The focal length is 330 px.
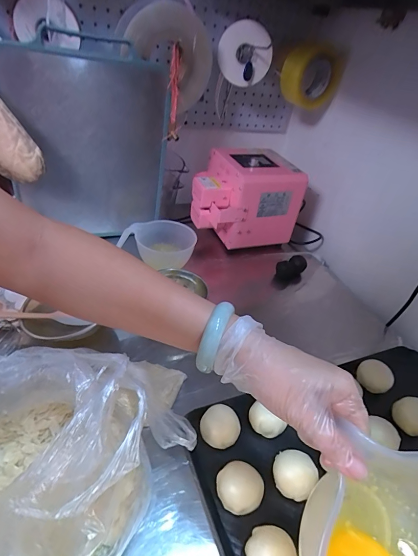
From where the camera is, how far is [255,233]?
75.0cm

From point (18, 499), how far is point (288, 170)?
26.47 inches

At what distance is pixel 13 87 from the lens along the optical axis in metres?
0.548

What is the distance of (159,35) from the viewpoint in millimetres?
702

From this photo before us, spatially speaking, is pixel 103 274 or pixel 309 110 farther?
pixel 309 110

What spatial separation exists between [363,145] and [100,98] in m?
0.559

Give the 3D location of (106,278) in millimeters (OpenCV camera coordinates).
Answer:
(-88, 1, 281)

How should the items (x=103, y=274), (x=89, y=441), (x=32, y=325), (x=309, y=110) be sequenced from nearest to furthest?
(x=89, y=441) < (x=103, y=274) < (x=32, y=325) < (x=309, y=110)

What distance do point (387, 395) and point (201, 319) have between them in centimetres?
38.8

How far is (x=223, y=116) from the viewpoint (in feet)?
2.764

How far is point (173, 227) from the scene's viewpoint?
0.709 m

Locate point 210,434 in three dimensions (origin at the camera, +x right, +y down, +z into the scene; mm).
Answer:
(2, 192, 401)

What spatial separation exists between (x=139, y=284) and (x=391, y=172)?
71.7 cm

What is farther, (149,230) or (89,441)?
(149,230)

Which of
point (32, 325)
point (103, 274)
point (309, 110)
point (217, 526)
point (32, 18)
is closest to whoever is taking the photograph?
point (103, 274)

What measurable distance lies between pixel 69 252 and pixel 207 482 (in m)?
0.303

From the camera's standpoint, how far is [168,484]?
37.6 cm

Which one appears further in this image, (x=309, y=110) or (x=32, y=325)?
(x=309, y=110)

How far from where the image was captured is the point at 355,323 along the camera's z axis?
634 mm

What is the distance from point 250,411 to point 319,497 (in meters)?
0.150

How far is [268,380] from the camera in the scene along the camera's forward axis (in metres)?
0.240

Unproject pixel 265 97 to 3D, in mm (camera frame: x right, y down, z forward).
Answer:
(145, -466, 843)

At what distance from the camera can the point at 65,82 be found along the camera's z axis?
56.2cm
